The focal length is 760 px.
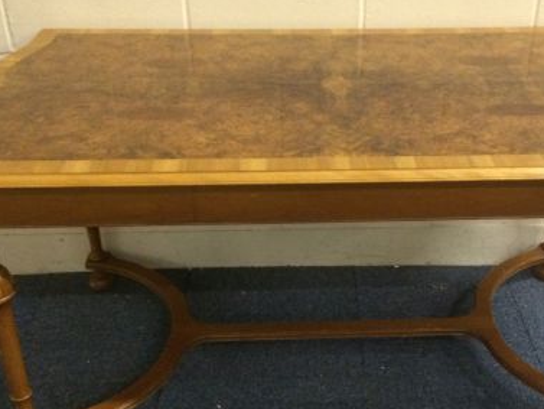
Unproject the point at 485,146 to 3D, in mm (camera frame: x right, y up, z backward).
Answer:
(349, 95, -1222)

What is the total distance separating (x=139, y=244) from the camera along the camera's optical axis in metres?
2.10

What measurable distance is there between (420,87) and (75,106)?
2.07 feet

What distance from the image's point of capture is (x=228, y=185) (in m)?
1.19

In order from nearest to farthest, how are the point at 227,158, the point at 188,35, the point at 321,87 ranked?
the point at 227,158, the point at 321,87, the point at 188,35

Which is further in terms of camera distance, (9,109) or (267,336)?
(267,336)

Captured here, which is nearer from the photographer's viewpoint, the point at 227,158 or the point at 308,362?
the point at 227,158

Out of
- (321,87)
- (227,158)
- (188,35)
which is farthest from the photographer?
(188,35)

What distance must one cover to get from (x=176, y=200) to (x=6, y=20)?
2.71ft

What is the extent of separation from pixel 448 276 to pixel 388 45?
71 cm

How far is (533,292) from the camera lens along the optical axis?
6.46 ft

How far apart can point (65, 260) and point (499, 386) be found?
1196 millimetres

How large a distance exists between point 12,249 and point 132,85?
2.77 feet

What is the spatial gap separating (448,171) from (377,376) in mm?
704

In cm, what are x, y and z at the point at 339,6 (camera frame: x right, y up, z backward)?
(16, 45, -176)

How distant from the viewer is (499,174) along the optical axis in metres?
1.16

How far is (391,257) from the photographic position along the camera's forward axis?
209 centimetres

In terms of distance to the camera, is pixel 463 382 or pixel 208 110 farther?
pixel 463 382

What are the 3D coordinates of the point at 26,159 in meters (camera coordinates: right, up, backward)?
(-0.38, 0.07, -1.23)

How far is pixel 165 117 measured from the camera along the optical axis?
4.40 feet

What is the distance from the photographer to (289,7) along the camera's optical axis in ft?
5.78

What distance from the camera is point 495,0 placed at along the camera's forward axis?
68.5 inches

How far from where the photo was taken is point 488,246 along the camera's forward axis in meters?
2.06
